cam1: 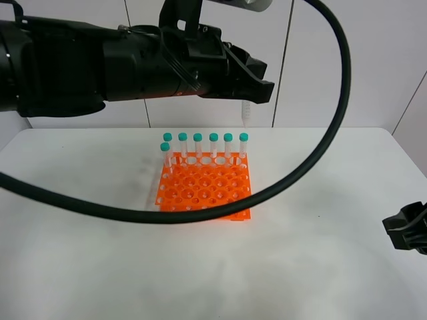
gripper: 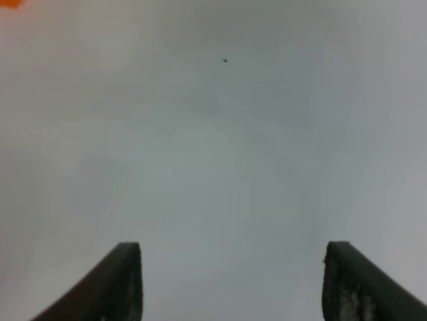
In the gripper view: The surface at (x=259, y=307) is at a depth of 30.9 cm.
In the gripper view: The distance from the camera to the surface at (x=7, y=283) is 29.7 cm.
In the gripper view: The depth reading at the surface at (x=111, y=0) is 34.0 cm.
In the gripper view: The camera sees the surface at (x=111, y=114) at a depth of 32.4 cm.
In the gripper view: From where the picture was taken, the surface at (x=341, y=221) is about 32.6 cm away.
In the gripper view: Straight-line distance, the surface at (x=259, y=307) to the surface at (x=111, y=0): 25.5 cm.
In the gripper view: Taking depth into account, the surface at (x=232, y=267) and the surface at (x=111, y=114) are 14.2 cm apart.
